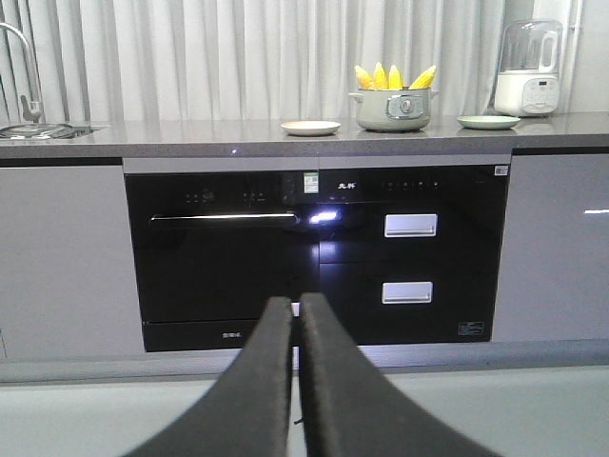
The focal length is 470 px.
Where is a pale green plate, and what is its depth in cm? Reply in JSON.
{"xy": [487, 122], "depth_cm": 153.1}
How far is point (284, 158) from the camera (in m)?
1.40
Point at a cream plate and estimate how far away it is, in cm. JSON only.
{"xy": [309, 128], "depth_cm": 156.6}
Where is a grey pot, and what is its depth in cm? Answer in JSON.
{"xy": [392, 109], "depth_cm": 145.1}
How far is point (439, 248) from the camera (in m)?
1.51
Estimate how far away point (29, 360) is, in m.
1.56
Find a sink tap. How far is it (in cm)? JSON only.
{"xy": [34, 89], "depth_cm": 185.9}
